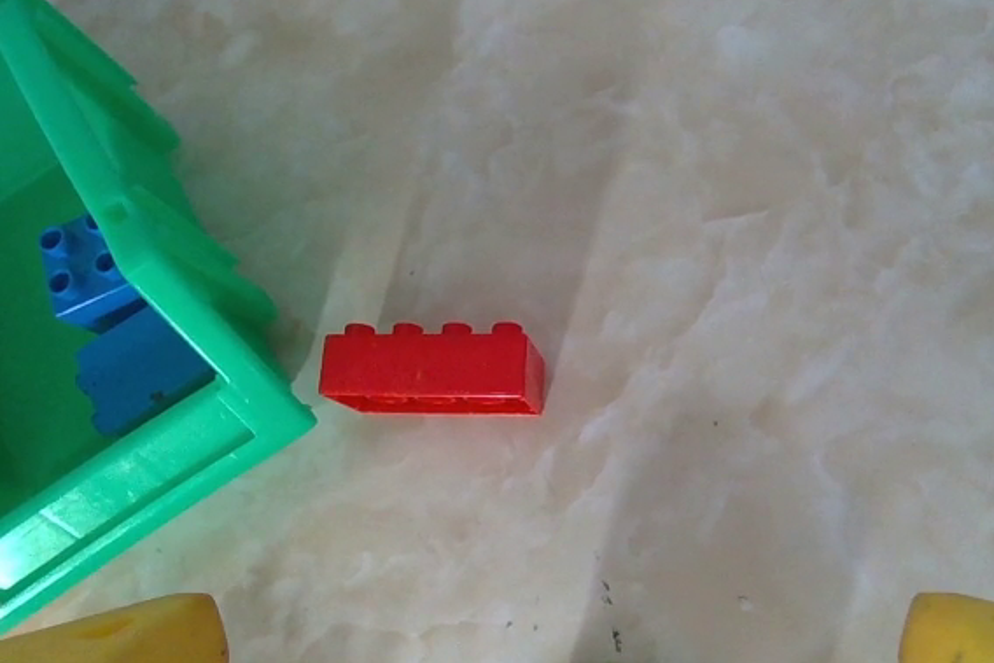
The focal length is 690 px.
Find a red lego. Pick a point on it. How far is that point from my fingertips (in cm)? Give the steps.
Where the fingertips would meet: at (565, 629), depth ≈ 9.3 cm
Red lego: at (433, 371), depth ≈ 20.4 cm
Ahead = object depth - fingertip depth = 20.4 - 9.3 = 11.1 cm
Right of the fingertips ≈ -3.8 cm
Down from the fingertips ≈ -3.5 cm
Straight-line distance = √(ahead² + right² + down²) = √(11.1² + (-3.8)² + (-3.5)²) = 12.2 cm
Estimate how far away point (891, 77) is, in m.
0.24
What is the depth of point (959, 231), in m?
0.22
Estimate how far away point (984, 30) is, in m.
0.24
